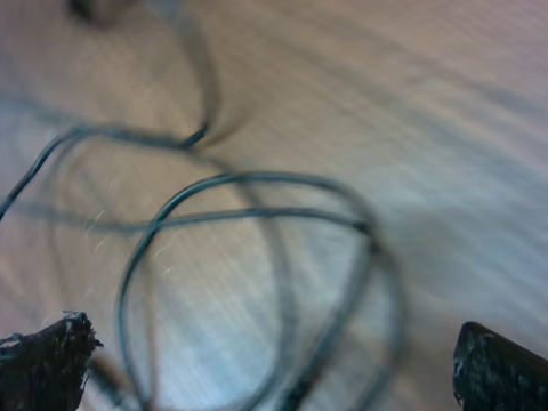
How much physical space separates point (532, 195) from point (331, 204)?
8.7 cm

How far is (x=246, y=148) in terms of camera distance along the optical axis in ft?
0.687

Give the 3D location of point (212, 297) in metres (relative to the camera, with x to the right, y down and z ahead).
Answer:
(-0.033, 0.051, 0.204)

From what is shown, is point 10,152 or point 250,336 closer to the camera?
point 250,336

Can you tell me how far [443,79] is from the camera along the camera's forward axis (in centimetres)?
17.6

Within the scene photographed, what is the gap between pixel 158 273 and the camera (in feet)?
0.719

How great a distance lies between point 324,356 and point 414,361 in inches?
1.62

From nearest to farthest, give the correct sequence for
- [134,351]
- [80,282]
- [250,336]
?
[250,336] < [134,351] < [80,282]

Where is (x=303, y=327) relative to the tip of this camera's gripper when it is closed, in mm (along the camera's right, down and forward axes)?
(14, 26, 89)

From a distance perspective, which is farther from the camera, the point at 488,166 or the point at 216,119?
the point at 216,119

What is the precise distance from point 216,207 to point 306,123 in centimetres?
6.8

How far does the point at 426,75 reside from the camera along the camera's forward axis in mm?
179

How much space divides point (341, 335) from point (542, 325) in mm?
83

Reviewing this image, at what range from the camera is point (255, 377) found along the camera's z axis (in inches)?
7.45

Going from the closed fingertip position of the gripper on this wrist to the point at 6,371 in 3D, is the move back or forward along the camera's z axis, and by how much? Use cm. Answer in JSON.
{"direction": "back", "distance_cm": 2.9}

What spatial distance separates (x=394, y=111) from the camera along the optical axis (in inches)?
7.17

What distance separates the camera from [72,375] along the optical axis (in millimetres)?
86

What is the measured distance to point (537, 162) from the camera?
157mm

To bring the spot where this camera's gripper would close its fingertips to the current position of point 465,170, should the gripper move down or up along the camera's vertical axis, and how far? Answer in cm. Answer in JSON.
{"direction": "up", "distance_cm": 5.0}

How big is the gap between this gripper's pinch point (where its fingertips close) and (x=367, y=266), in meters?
0.093

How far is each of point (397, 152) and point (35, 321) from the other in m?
0.254

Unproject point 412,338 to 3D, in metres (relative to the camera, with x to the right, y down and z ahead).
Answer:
(0.062, 0.060, 0.165)

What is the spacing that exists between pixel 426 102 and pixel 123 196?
185 millimetres

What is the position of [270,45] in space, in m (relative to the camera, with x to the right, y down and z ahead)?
(-0.002, -0.093, 0.213)

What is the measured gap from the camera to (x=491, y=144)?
16.4 cm

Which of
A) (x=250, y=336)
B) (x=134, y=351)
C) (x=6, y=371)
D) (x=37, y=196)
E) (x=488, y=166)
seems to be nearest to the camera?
(x=6, y=371)

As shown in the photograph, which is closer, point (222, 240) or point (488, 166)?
point (488, 166)
